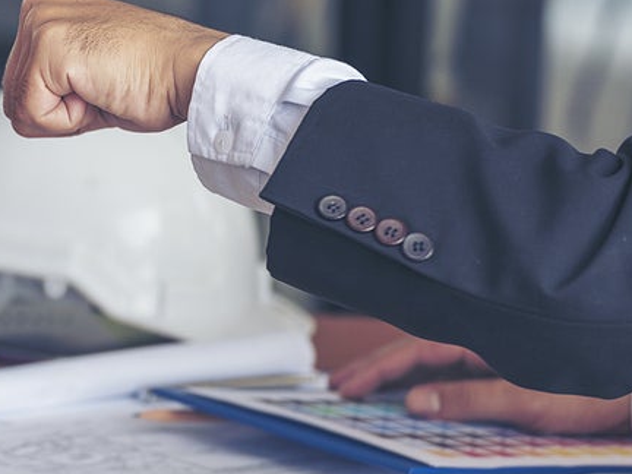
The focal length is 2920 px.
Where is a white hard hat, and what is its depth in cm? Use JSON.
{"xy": [87, 233], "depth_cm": 195.8}
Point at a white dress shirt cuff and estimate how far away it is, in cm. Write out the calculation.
Position in the image: (252, 111)
Edge pixels: (207, 186), (290, 49)
Size in the image = √((290 - 207)² + (186 - 49)²) = 160 px
Real size ≈ 8.2 cm
Distance from the camera = focal length × real size / size in the image = 2920 × 8.2 / 160 = 149.6 cm
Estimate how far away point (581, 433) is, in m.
1.704
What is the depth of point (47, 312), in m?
1.978
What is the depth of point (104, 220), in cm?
196.4
